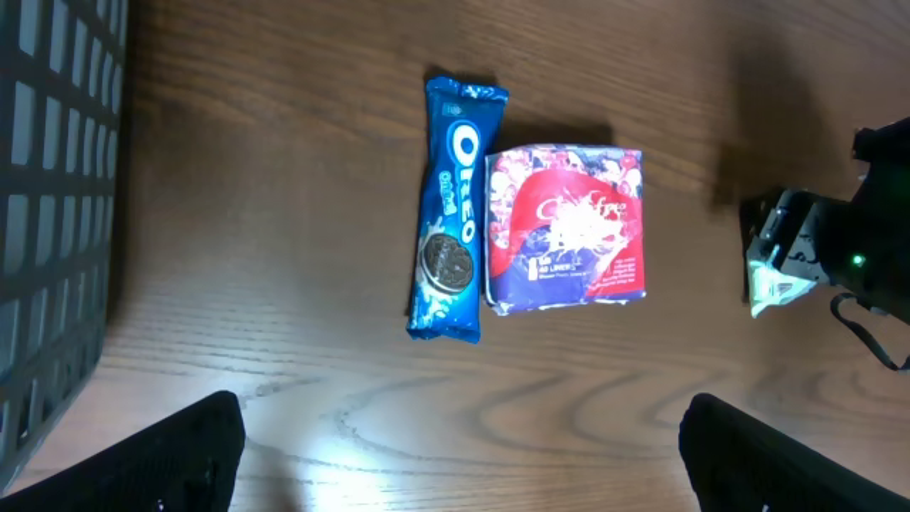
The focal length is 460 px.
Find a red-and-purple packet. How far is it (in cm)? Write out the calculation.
Location: (563, 189)
Edge pixels: (562, 146), (566, 305)
Apparent size = √((566 − 562)² + (305 − 146)²) = 159 px
True size ≈ 11.9 cm
Depth = focal length × true size ÷ apparent size = 460 × 11.9 ÷ 159 = 34.4 cm
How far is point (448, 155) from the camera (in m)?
0.334
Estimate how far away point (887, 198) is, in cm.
32.5
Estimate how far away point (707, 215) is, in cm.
46.0
